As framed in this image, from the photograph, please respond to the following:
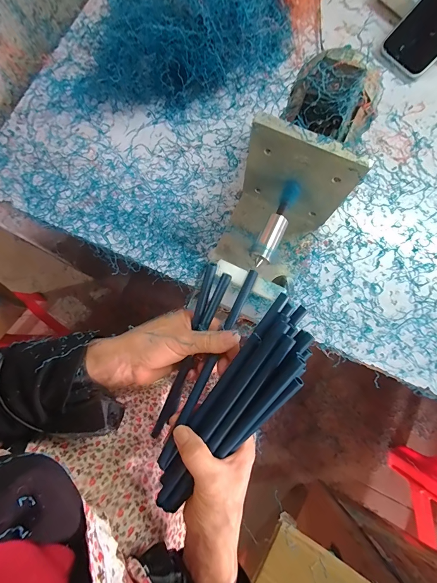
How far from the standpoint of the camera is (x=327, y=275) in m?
0.377

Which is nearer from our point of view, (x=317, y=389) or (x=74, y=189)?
(x=74, y=189)

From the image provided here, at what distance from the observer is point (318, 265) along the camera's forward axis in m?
0.378

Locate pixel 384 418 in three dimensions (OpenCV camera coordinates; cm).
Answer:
(61.1, 46.7, 105.9)

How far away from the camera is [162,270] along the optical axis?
0.379 m

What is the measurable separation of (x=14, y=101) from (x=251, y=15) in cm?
37.3

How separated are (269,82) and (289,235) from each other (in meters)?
0.244

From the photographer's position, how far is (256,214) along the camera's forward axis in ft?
1.242

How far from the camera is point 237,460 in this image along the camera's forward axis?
26.4cm

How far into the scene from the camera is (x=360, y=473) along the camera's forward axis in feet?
3.357

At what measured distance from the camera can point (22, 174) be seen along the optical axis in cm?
40.3

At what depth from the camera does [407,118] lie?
1.375ft

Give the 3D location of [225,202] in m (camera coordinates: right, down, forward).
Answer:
(0.009, -0.122, 0.395)

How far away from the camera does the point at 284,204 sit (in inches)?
12.40

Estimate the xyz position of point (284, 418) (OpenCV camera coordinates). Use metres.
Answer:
(0.247, 0.472, 1.074)

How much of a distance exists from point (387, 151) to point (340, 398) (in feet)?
3.005

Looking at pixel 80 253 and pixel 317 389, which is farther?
pixel 317 389

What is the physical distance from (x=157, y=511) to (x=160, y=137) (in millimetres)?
475

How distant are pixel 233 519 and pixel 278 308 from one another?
18.6cm

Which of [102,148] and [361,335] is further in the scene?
[102,148]

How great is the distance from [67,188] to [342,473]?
1.210 metres

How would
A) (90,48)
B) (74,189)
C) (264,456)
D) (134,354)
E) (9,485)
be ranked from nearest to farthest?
(9,485) < (134,354) < (74,189) < (90,48) < (264,456)

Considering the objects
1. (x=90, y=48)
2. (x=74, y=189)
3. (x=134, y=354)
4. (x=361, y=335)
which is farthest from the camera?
(x=90, y=48)
